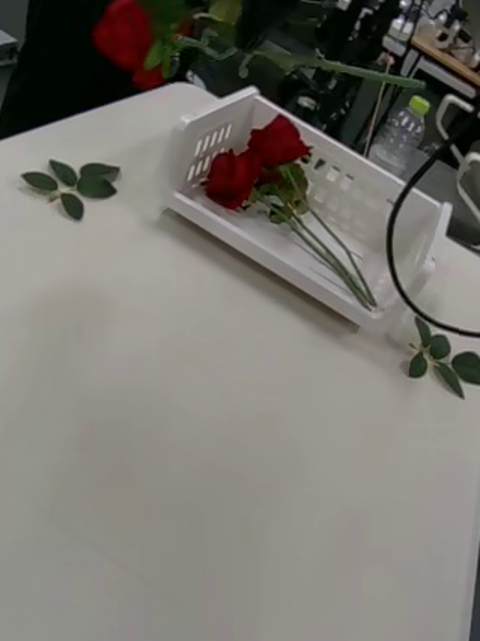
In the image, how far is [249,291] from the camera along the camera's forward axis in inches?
29.17

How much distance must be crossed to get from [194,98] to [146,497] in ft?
2.81

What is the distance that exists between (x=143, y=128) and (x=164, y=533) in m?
0.69

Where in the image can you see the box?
[384, 209]

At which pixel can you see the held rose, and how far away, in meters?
(121, 32), 0.547 meters

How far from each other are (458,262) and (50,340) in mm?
756

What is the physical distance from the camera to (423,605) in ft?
1.67

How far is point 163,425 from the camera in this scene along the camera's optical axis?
54.0 cm

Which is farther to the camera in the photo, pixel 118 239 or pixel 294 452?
pixel 118 239

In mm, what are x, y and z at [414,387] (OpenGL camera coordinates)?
(216, -83, -731)

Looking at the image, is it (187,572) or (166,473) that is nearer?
(187,572)

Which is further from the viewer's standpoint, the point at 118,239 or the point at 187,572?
the point at 118,239

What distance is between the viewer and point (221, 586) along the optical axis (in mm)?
451

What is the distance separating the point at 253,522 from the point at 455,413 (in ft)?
1.12

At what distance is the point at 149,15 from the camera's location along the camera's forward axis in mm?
535

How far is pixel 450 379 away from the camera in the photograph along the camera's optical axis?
30.23 inches

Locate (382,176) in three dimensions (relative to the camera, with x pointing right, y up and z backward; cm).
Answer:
(21.8, 21.9, -90.1)

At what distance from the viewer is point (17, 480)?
449mm

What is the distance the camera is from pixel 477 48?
2.77 m
